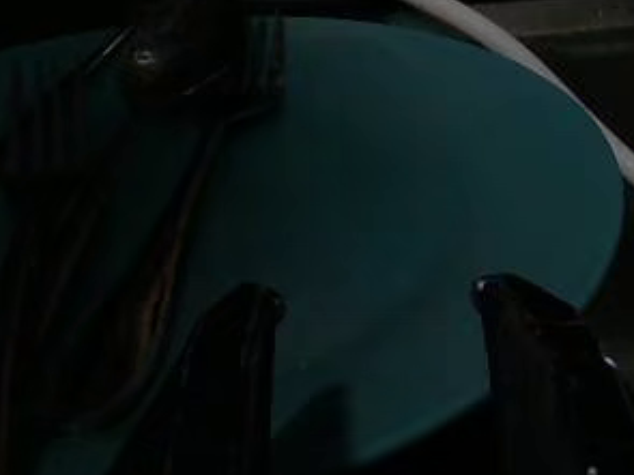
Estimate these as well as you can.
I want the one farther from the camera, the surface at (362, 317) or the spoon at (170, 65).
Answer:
the spoon at (170, 65)
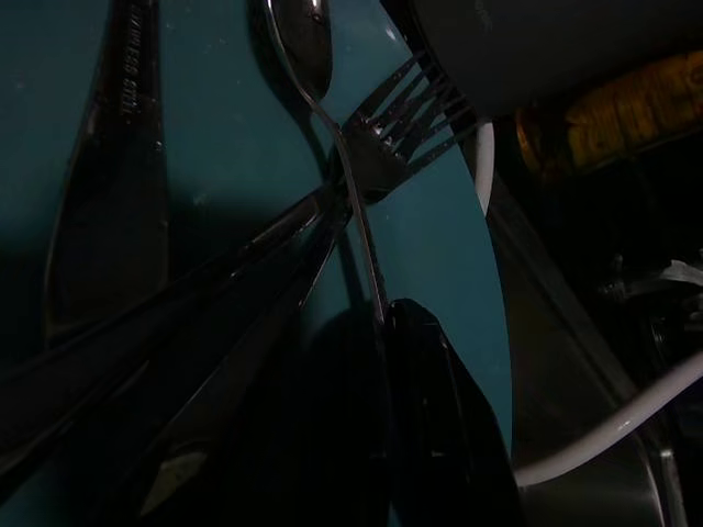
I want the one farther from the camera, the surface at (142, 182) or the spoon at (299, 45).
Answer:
the spoon at (299, 45)
